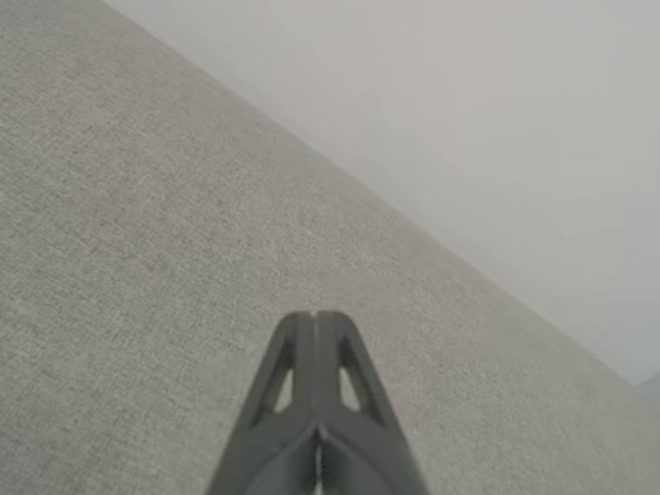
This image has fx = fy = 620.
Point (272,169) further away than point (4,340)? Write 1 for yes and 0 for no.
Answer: 1
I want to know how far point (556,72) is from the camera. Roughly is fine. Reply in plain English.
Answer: The camera is separated from point (556,72) by 64 cm.
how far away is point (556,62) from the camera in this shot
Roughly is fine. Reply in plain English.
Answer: The camera is separated from point (556,62) by 64 cm.
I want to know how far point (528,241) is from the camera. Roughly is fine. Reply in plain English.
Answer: The estimated depth of point (528,241) from the camera is 74 cm.
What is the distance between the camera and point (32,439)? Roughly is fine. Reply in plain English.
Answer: Seen from the camera, point (32,439) lies at a depth of 19 cm.
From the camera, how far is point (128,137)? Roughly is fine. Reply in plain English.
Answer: Seen from the camera, point (128,137) lies at a depth of 32 cm.
